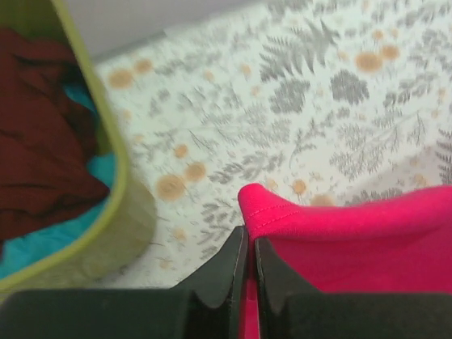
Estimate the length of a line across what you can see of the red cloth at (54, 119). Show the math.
Actual size ~ 22.8 cm
Endpoints: (54, 42), (54, 222)
Apparent size = 222 - 42 = 180 px
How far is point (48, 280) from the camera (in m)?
0.260
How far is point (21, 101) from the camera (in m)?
0.370
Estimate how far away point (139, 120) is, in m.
0.465
